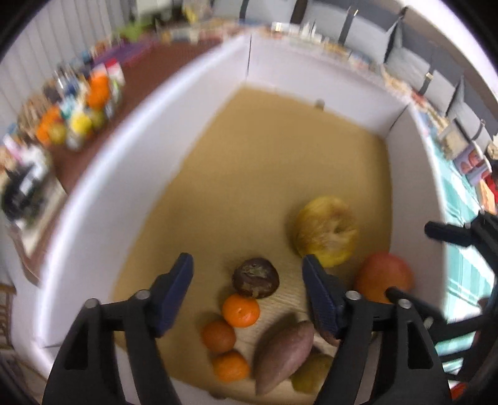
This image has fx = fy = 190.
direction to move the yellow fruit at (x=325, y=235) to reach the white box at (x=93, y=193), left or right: left
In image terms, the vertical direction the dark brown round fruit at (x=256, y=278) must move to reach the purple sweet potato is down.
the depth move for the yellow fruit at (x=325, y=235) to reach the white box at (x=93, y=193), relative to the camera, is closer
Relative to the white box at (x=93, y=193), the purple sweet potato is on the right in the image.
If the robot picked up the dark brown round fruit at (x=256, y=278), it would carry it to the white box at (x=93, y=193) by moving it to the left in the frame.
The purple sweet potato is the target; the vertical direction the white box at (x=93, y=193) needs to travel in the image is down.
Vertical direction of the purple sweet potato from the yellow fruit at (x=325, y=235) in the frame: down
